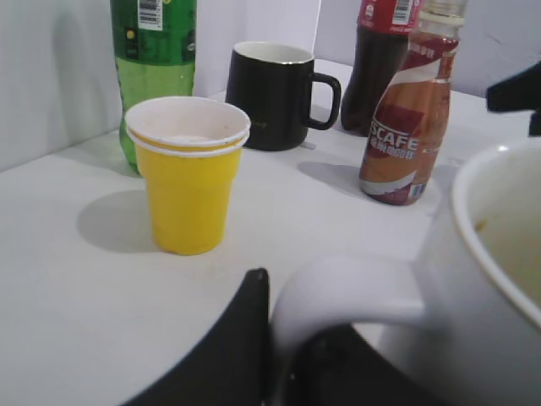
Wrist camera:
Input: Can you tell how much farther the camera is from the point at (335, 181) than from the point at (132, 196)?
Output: About 58mm
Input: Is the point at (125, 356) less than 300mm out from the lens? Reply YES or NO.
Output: YES
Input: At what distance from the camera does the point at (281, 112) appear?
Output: About 391mm
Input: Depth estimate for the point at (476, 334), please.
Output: About 71mm
